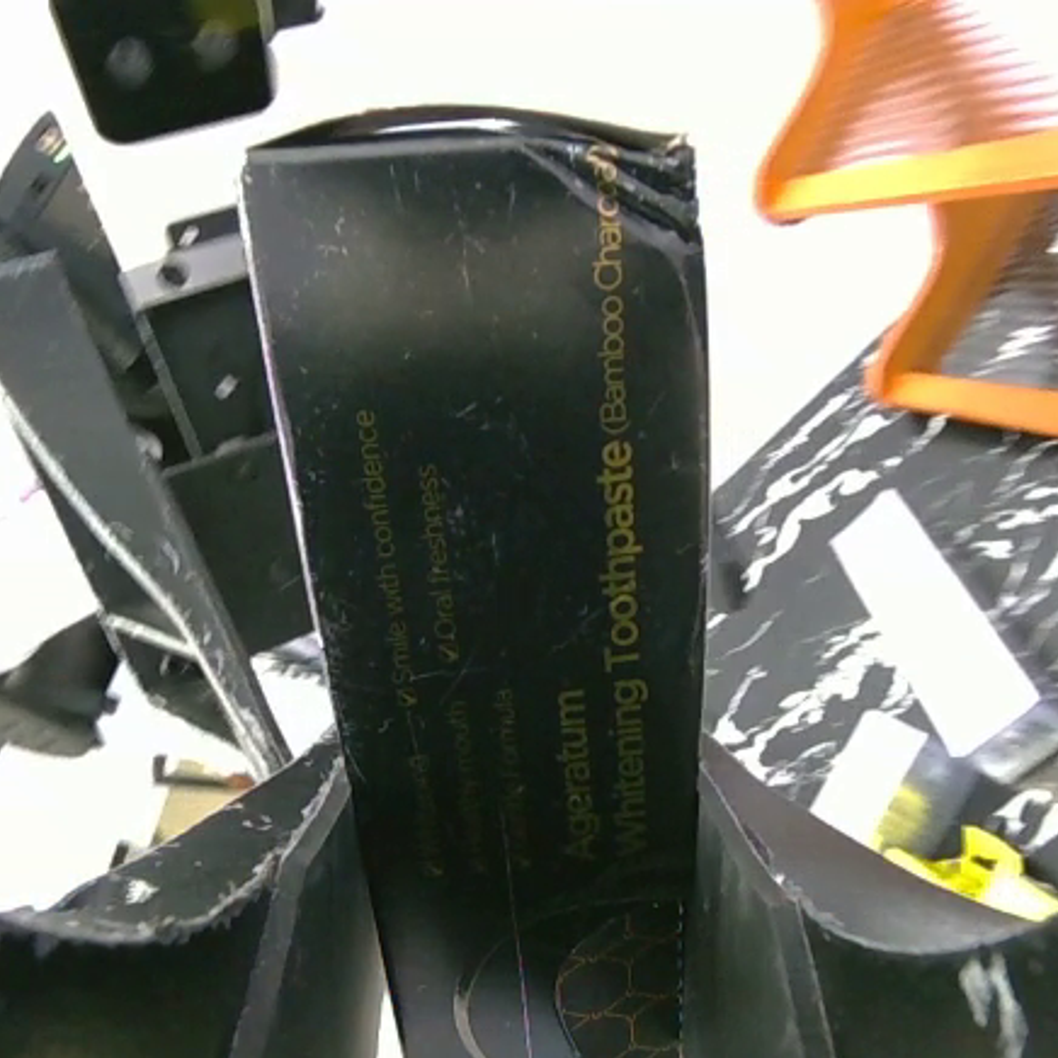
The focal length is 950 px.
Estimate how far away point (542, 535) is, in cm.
8.7
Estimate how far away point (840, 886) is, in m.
0.07
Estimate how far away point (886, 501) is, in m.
0.53
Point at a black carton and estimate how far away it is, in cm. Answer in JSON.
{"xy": [481, 289], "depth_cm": 7.9}
